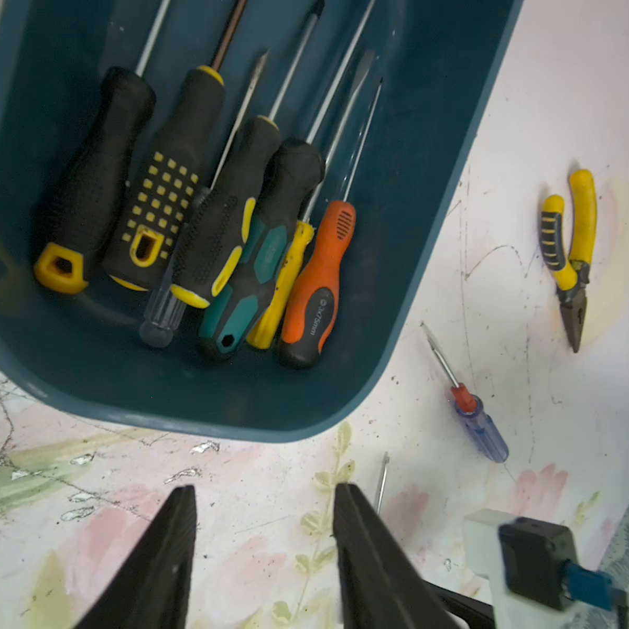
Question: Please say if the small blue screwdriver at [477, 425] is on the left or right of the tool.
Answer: right

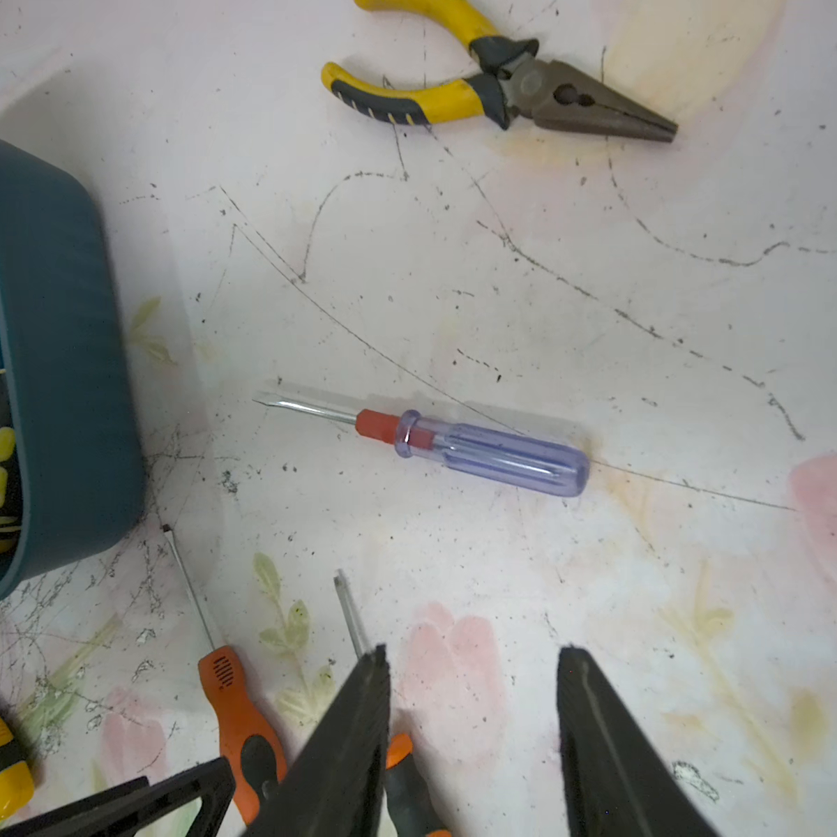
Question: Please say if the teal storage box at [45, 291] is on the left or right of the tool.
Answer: left

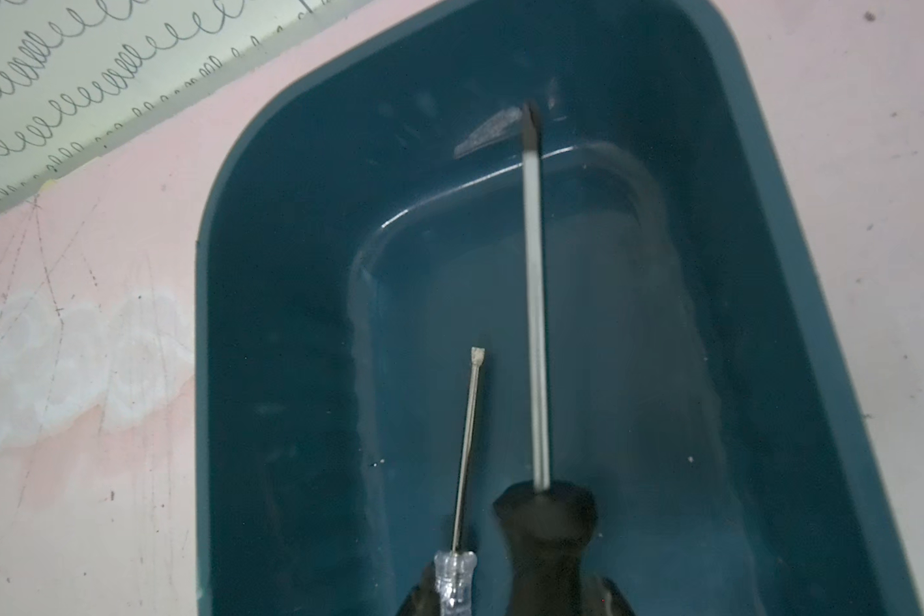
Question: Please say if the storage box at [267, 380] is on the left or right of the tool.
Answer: left

